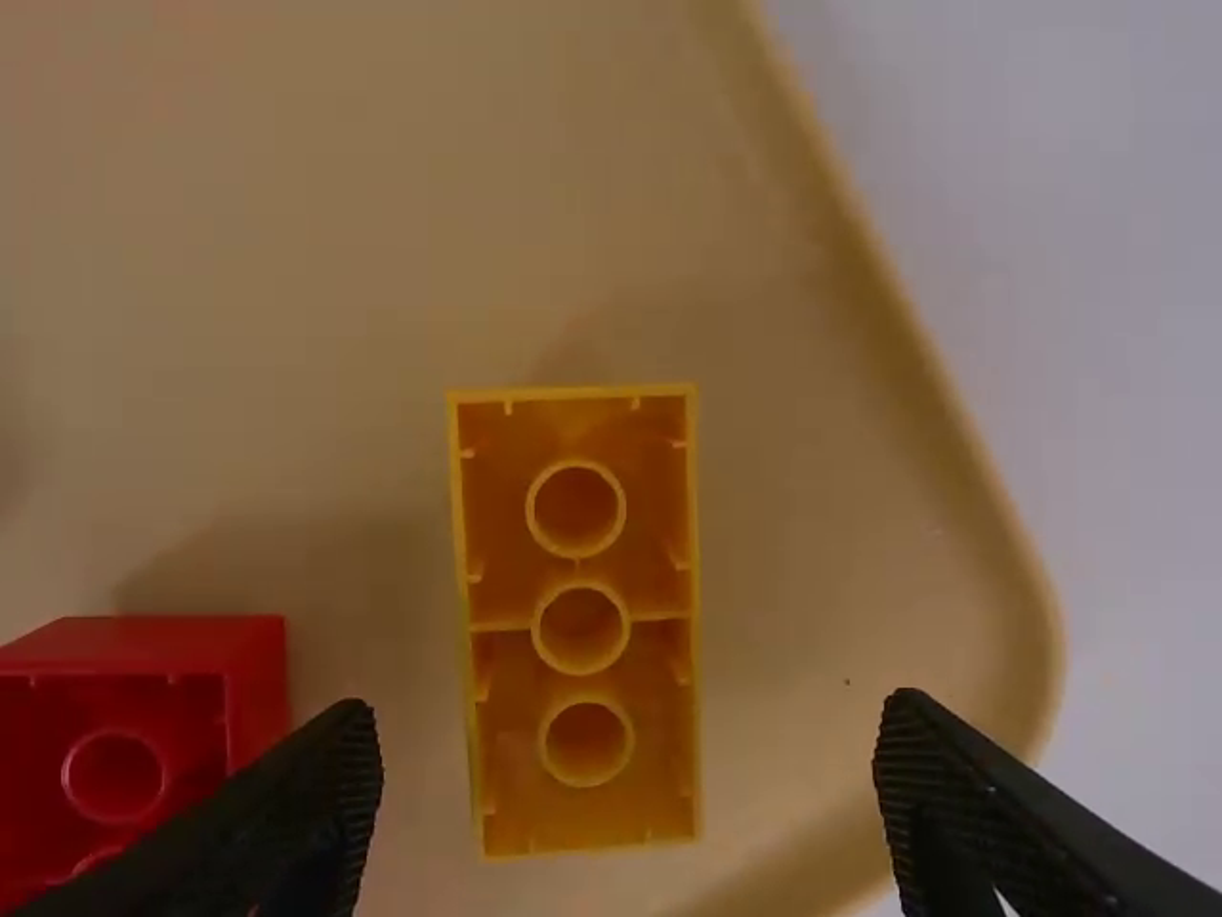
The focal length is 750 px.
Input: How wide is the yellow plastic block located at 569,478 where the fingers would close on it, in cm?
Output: 3
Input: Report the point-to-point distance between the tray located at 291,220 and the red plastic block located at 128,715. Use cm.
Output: 7
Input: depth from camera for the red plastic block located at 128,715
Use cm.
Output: 10
